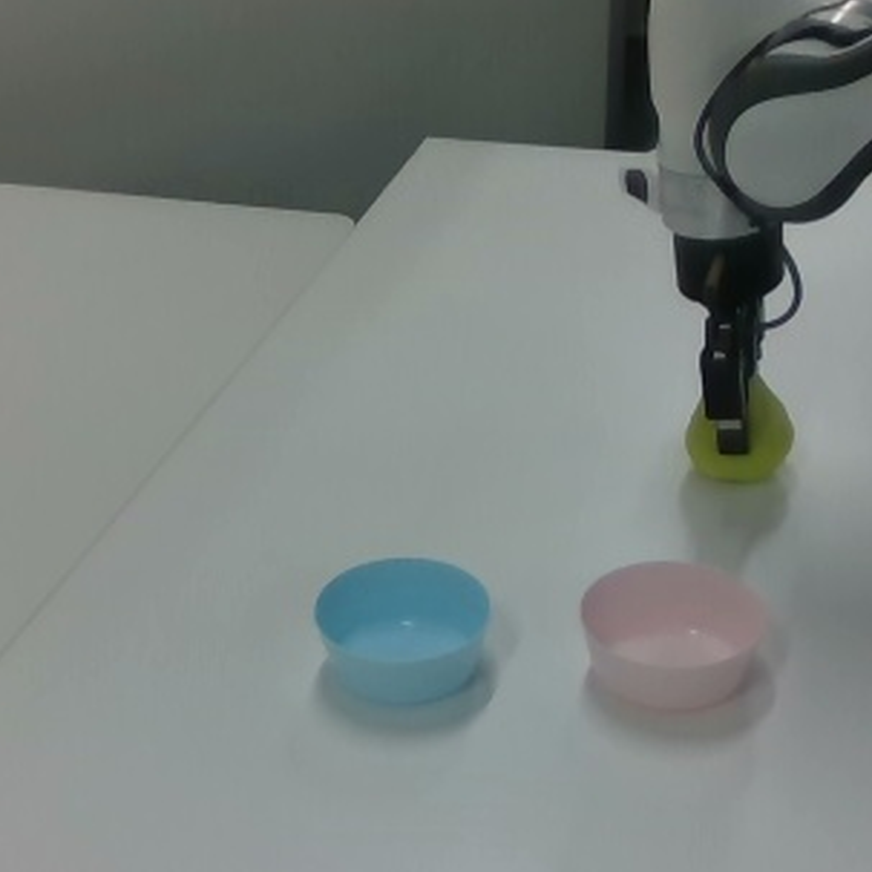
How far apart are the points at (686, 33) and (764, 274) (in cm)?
18.3
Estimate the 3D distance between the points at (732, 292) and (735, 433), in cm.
11.0
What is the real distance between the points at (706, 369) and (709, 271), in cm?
6.7
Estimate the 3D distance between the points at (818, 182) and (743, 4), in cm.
14.4
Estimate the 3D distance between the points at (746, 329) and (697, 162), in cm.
14.3
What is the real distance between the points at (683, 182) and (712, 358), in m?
0.123
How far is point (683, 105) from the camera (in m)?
1.136
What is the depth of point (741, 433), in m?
1.274
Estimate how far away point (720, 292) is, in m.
1.214
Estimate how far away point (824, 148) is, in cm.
101.5
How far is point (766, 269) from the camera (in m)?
1.208
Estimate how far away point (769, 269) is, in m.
1.209
